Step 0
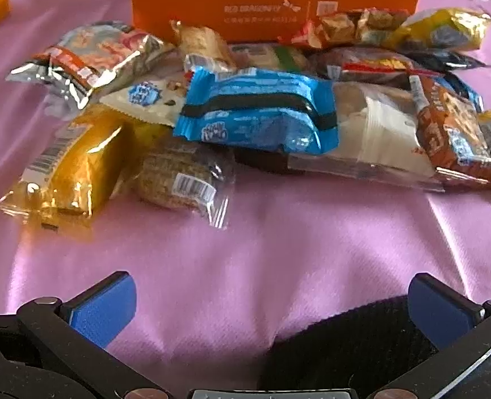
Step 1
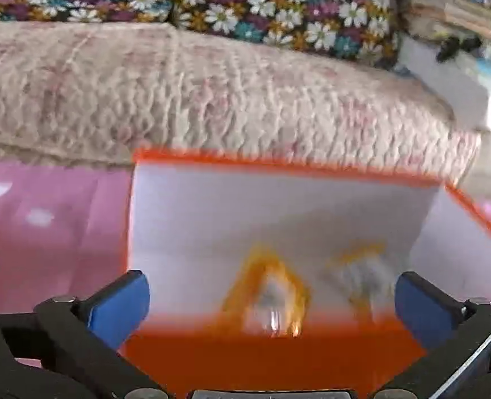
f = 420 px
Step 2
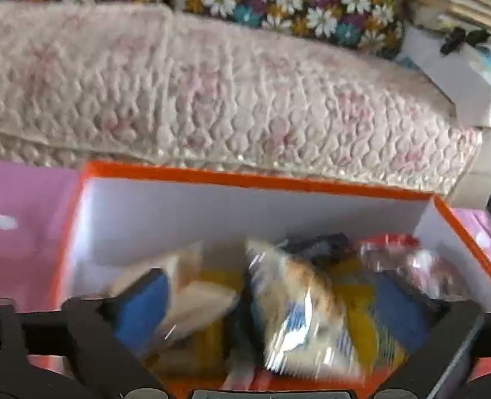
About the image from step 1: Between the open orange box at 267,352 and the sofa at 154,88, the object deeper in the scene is the sofa.
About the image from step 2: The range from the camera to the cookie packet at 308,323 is 22.2 cm.
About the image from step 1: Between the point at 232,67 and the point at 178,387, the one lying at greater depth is the point at 232,67.
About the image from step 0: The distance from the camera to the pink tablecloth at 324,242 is 24.0 cm.
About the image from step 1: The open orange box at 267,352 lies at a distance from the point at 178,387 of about 4.9 cm.
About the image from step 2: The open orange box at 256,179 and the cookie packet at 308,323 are 12.2 cm apart.
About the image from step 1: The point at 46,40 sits 86.8 cm from the camera.
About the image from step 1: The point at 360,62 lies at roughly 127.8 cm from the camera.
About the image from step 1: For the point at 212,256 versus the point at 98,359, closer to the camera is the point at 98,359.
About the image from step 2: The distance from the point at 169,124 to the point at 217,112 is 9.1 cm.
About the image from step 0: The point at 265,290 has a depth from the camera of 21.9 cm.
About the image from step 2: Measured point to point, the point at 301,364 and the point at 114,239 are 17.9 cm apart.
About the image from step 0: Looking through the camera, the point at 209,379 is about 19.0 cm away.
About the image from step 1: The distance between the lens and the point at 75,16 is 105.1 cm.
